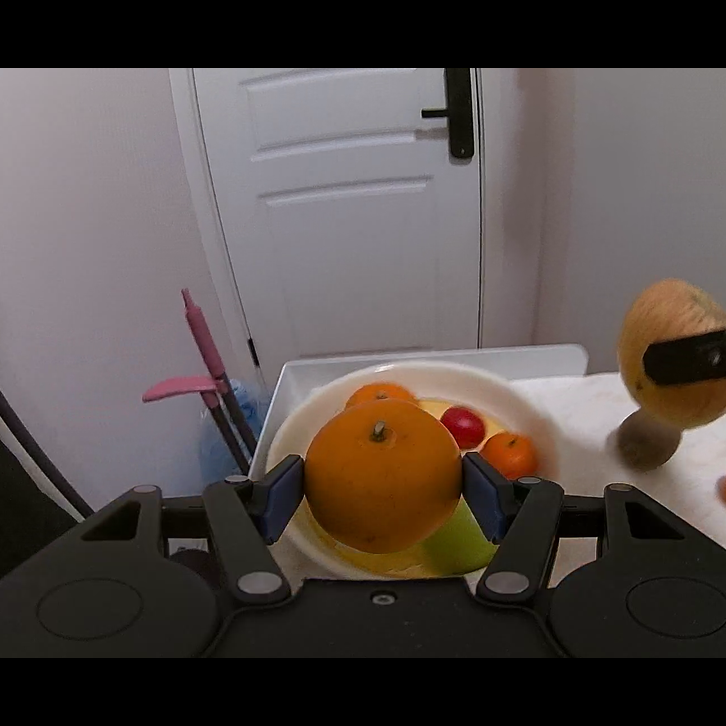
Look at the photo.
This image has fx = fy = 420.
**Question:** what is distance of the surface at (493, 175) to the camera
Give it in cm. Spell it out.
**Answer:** One hundred five centimetres.

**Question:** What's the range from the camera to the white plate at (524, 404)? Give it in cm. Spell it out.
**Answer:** Thirty centimetres.

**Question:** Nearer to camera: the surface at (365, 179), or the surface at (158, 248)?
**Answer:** The surface at (158, 248).

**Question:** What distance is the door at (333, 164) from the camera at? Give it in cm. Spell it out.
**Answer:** One hundred six centimetres.

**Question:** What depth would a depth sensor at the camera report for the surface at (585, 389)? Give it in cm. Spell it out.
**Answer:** Thirty-four centimetres.

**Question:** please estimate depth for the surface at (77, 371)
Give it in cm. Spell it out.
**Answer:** Sixty-three centimetres.

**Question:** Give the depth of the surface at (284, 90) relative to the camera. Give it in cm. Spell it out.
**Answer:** Ninety-four centimetres.

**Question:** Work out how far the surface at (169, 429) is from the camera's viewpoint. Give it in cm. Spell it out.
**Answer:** Ninety-six centimetres.

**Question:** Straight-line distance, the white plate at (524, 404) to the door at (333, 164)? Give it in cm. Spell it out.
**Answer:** Ninety-eight centimetres.

